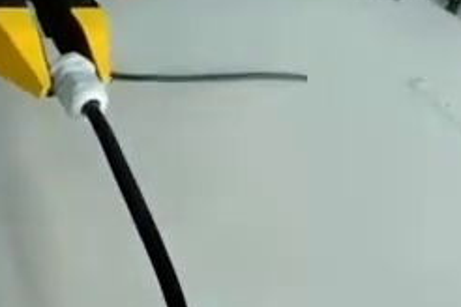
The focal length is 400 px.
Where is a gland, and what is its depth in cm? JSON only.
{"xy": [75, 87], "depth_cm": 15.5}
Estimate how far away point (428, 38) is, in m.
0.663
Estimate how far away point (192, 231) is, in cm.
27.4
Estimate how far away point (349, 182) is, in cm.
32.7
